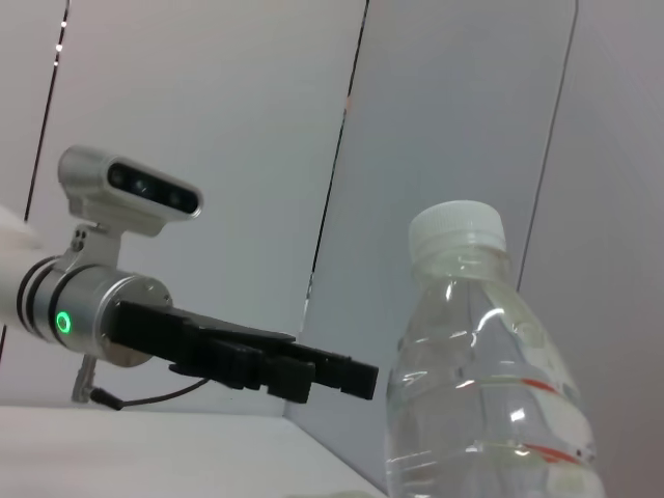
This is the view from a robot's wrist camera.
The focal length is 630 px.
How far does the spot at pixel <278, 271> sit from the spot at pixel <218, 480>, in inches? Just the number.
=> 13.6
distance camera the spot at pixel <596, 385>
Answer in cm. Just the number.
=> 53.4
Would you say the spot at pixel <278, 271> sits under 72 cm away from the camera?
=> No
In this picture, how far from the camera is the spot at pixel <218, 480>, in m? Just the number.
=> 0.689
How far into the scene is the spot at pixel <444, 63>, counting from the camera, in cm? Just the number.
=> 79.6
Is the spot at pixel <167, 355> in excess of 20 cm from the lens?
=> Yes
